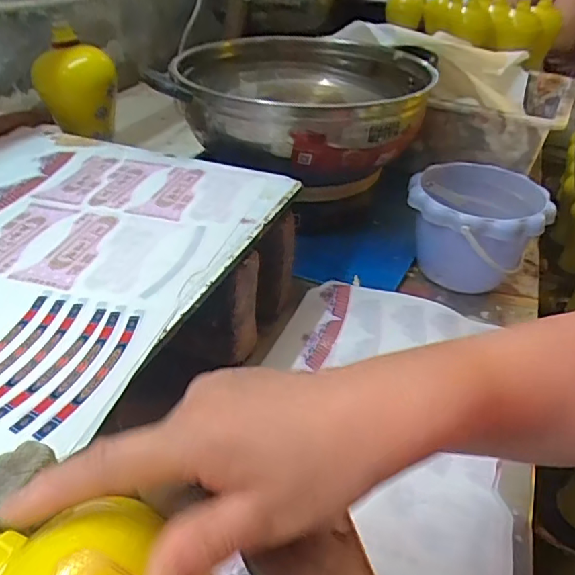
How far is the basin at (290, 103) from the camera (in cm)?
70.0
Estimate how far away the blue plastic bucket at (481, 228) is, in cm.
63.2
